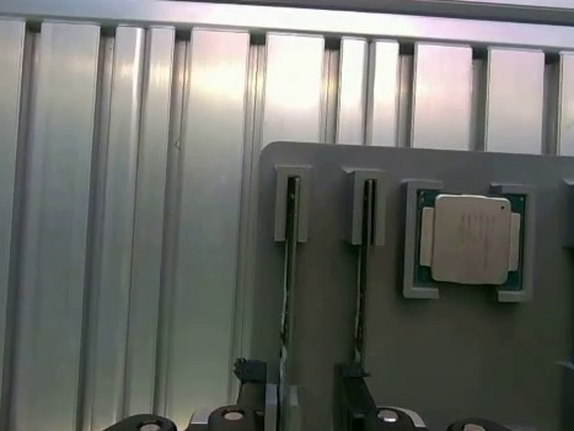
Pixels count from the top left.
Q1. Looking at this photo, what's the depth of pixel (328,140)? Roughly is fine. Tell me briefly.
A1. 257 mm, roughly.

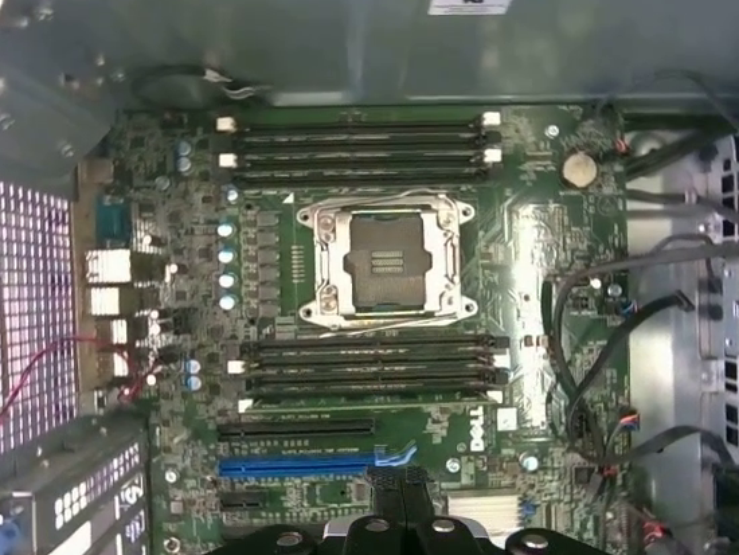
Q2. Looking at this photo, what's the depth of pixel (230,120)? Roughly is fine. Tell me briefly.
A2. 294 mm, roughly.

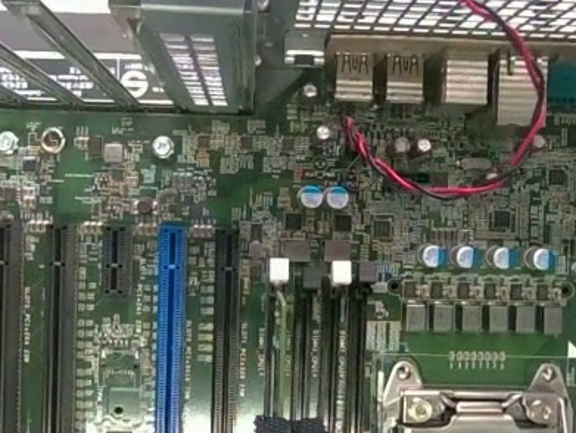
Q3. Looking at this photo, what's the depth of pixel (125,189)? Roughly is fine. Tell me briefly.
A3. 218 mm, roughly.

